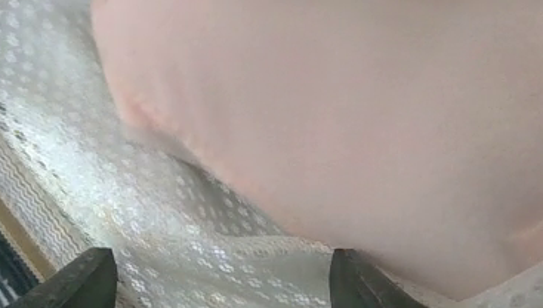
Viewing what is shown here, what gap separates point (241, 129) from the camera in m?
0.14

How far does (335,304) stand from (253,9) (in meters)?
0.07

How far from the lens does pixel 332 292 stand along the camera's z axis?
14.5cm

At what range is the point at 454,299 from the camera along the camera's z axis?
0.443 ft

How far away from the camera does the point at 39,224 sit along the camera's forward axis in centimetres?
16.4

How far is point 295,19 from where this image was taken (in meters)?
0.14

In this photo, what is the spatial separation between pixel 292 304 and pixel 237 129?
4.2 cm

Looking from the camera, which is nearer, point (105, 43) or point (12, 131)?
point (105, 43)

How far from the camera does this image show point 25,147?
16.6cm

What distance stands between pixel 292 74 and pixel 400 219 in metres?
0.04

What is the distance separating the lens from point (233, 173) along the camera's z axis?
14.4 centimetres

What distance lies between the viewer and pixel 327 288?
0.471ft

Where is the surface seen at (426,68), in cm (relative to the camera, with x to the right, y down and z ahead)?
(3.2, -1.7, 13.4)

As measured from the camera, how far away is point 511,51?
0.13 meters

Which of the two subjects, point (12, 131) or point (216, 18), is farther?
point (12, 131)

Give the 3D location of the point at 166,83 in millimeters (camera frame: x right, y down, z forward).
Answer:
(-23, -15, 142)

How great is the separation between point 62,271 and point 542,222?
97 mm

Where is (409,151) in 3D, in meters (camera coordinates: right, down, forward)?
(0.028, 0.000, 0.135)

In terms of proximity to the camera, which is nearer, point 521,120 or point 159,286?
point 521,120

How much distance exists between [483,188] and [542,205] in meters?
0.01

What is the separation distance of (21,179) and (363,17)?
0.10 meters
